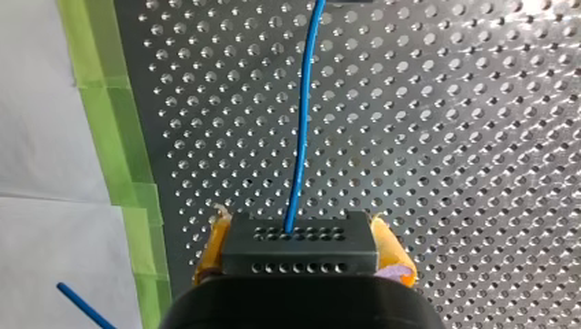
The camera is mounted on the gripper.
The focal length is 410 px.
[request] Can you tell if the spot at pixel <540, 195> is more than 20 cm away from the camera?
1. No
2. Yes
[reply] 2
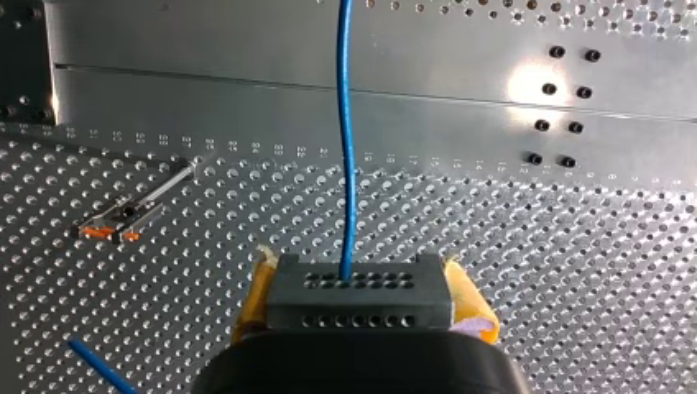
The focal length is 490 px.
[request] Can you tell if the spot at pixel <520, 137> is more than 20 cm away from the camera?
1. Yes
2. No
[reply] 1
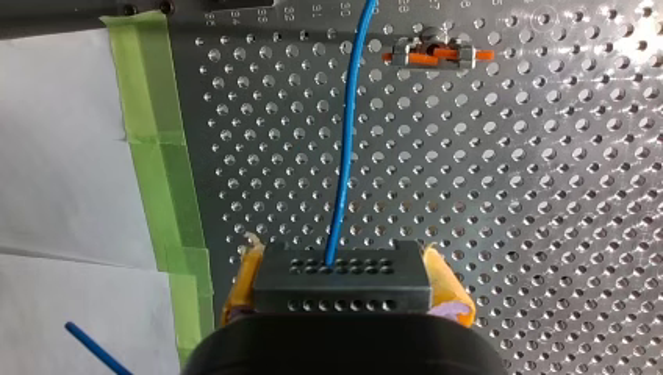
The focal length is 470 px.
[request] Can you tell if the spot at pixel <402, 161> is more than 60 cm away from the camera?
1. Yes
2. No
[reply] 2
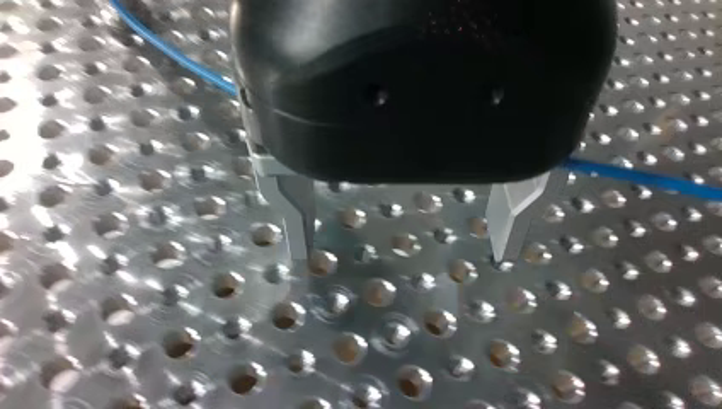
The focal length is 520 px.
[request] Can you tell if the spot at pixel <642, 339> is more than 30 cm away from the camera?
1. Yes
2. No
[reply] 2
